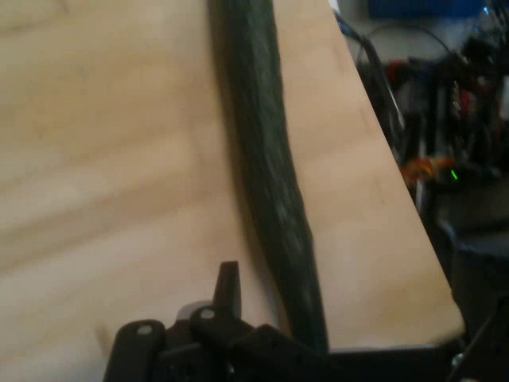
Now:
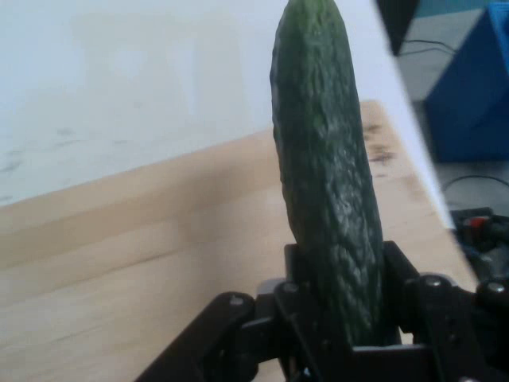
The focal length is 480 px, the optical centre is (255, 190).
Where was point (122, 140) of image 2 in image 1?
out of view
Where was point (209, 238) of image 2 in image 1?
[82, 15]
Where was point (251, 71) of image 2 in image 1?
out of view
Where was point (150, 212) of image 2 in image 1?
out of view
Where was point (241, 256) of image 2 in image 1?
[117, 35]
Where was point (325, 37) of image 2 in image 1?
out of view
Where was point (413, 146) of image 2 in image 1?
out of view
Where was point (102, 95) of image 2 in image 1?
out of view
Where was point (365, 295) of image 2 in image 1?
moved
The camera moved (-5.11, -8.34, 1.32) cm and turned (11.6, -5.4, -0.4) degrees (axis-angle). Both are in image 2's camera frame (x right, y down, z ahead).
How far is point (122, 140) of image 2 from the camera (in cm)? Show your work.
In image 1: out of view, so can't triangulate
Estimated depth ≈ 37.3 cm
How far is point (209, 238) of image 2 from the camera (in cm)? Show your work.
In image 1: (82, 15)
Lens distortion: small
With the camera's turn undone = (82, 15) rotated by (-11.6, 5.4, 0.4) degrees = (140, 121)
Parallax in y = 121 − 238 = -117 px
Pixels from centre = 121 − 190 = -69 px
Depth = (focal length × move down − pixels from centre × move ahead) ÷ parallax = (480 × (-8.34) − (-69) × 1.32) ÷ (-117) = (-4003.2 − (-91.08)) ÷ (-117) = -3912.12 ÷ (-117) = 33.4 cm
